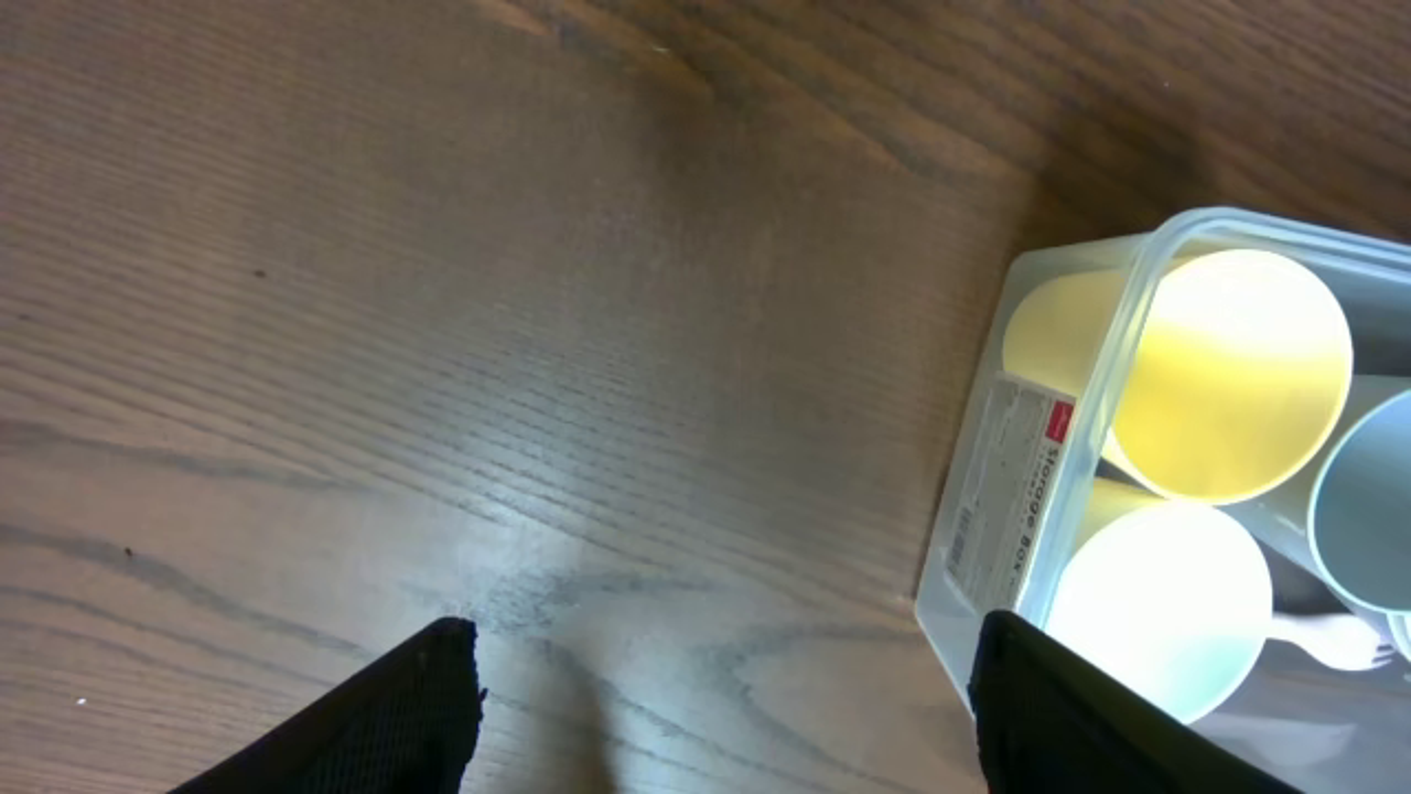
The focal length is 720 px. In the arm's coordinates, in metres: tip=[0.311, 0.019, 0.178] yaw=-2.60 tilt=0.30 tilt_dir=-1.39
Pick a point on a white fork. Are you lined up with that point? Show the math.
White fork: pixel (1339, 640)
Spot straight below the gripper: (654, 400)
Offset right in the picture ~ 0.305 m
Offset up in the picture ~ -0.108 m
Picture right, in the arm's axes = (cos(yaw), sin(yaw)) = (cos(-2.60), sin(-2.60)) = (-0.857, -0.516)
Picture up, in the arm's axes = (-sin(yaw), cos(yaw)) = (0.516, -0.857)
Move = offset right * picture right + offset up * picture up = 0.305 * (-0.857, -0.516) + (-0.108) * (0.516, -0.857) = (-0.317, -0.065) m
Target = tip + move = (0.311, 0.019) + (-0.317, -0.065) = (-0.006, -0.046) m
Distance to move = sqrt((-0.317)**2 + (-0.065)**2) = 0.324 m
Lined up (within 0.02 m)? 0.324 >= 0.02, so no
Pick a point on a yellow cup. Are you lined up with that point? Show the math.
Yellow cup: pixel (1242, 367)
Spot straight below the gripper: (654, 400)
Offset right in the picture ~ 0.187 m
Offset up in the picture ~ 0.023 m
Picture right, in the arm's axes = (cos(yaw), sin(yaw)) = (cos(-2.60), sin(-2.60)) = (-0.857, -0.516)
Picture up, in the arm's axes = (-sin(yaw), cos(yaw)) = (0.516, -0.857)
Move = offset right * picture right + offset up * picture up = 0.187 * (-0.857, -0.516) + 0.023 * (0.516, -0.857) = (-0.148, -0.116) m
Target = tip + move = (0.311, 0.019) + (-0.148, -0.116) = (0.163, -0.097) m
Distance to move = sqrt((-0.148)**2 + (-0.116)**2) = 0.188 m
Lined up (within 0.02 m)? 0.188 >= 0.02, so no
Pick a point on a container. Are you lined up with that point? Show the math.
Container: pixel (1295, 702)
Spot straight below the gripper: (654, 400)
Offset right in the picture ~ 0.306 m
Offset up in the picture ~ -0.148 m
Picture right, in the arm's axes = (cos(yaw), sin(yaw)) = (cos(-2.60), sin(-2.60)) = (-0.857, -0.516)
Picture up, in the arm's axes = (-sin(yaw), cos(yaw)) = (0.516, -0.857)
Move = offset right * picture right + offset up * picture up = 0.306 * (-0.857, -0.516) + (-0.148) * (0.516, -0.857) = (-0.339, -0.031) m
Target = tip + move = (0.311, 0.019) + (-0.339, -0.031) = (-0.028, -0.012) m
Distance to move = sqrt((-0.339)**2 + (-0.031)**2) = 0.340 m
Lined up (within 0.02 m)? 0.340 >= 0.02, so no
